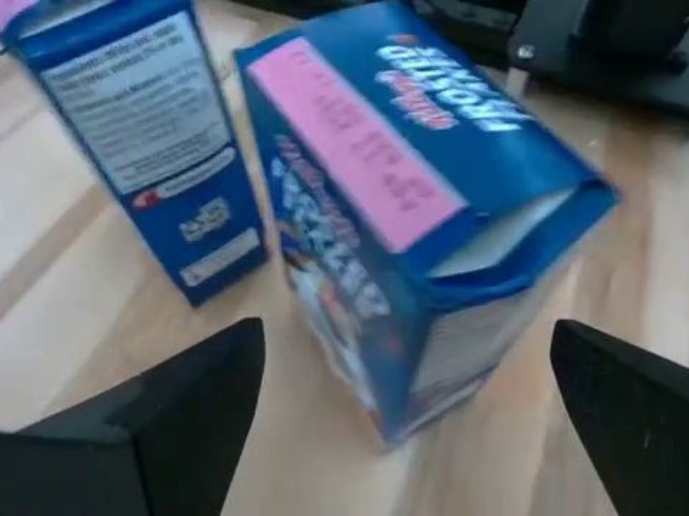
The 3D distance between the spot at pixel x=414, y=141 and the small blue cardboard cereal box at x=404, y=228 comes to 2cm.
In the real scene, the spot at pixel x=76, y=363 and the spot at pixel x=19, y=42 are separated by 13cm, point to point.
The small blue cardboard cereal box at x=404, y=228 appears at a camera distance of 7cm.
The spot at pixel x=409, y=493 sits 16cm from the camera.
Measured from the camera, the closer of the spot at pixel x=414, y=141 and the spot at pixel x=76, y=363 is the spot at pixel x=414, y=141.
